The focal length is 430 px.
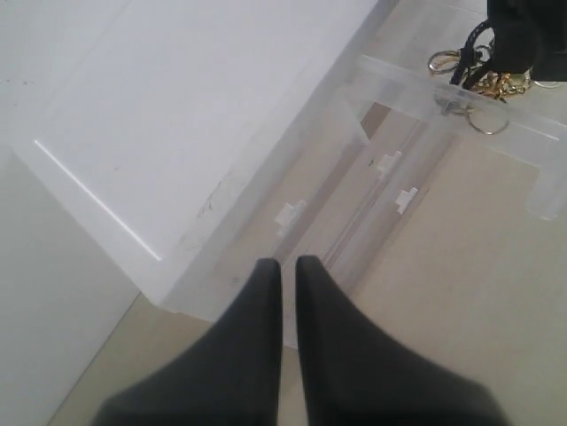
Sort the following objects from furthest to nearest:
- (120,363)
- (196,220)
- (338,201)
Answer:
(120,363), (338,201), (196,220)

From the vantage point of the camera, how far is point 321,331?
78 millimetres

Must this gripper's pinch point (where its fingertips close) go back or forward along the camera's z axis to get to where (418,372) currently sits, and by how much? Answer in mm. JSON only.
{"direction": "back", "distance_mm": 57}

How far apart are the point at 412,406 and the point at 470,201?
43.6cm

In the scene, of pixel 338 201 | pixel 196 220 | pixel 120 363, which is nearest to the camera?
pixel 196 220

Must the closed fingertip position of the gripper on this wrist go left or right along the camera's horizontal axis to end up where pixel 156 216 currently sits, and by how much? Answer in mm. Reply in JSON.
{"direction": "left", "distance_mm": 85}

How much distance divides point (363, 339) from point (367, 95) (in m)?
0.281

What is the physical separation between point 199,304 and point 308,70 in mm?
165

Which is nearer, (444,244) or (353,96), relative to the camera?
(353,96)

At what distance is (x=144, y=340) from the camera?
55.3 centimetres

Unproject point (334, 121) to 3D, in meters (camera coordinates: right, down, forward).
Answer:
(0.037, -0.051, 0.308)

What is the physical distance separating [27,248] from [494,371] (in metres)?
0.449

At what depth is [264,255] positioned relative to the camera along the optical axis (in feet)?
1.053

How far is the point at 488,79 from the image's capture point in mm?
302

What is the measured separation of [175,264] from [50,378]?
381 millimetres

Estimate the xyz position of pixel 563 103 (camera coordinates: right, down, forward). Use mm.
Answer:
(289, -92, 453)

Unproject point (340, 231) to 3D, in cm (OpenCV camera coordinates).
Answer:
(5.3, 3.4, 39.1)

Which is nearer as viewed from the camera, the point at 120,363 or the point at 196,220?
the point at 196,220

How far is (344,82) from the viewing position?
293mm

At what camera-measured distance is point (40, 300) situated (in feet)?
1.545

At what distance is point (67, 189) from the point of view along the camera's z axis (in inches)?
13.29

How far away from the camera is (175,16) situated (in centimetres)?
38.1

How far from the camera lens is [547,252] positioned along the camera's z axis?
39.9 cm

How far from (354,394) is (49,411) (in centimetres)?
61.9

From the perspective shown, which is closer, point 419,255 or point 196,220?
point 196,220

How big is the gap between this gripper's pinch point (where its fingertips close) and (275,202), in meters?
0.182

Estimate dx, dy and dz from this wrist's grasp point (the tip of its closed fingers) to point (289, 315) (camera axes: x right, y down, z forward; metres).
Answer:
(0.005, 0.079, 0.278)
